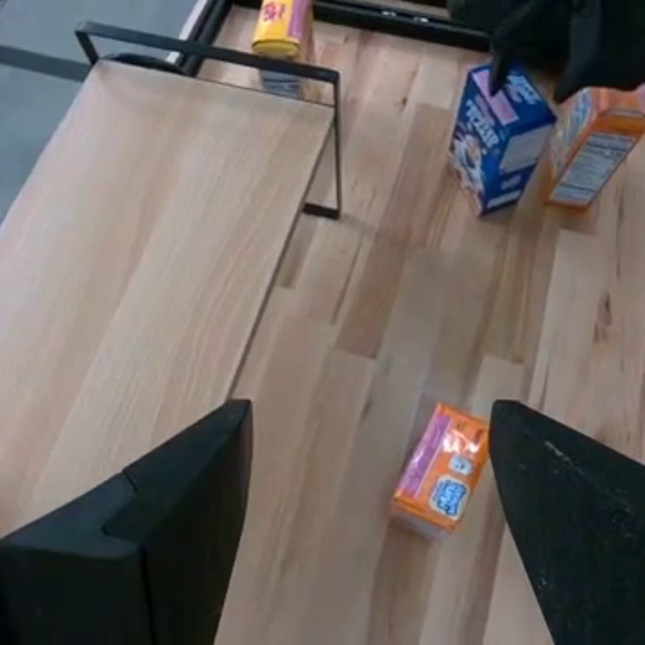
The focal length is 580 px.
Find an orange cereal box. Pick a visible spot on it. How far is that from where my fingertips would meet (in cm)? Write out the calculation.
Where the fingertips would meet: pixel (380, 428), depth ≈ 11.0 cm
Orange cereal box: pixel (448, 459), depth ≈ 35.2 cm
Forward = object depth - fingertip depth = 35.2 - 11.0 = 24.2 cm
Right of the fingertips ≈ 6.4 cm
Down from the fingertips ≈ 6.1 cm
Straight-line distance = √(forward² + right² + down²) = √(24.2² + 6.4² + 6.1²) = 25.8 cm
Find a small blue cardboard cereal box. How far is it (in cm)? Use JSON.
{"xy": [504, 126], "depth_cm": 45.0}
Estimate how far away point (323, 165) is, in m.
0.59
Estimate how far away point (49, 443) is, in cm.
34.1
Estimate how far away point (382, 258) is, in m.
0.55
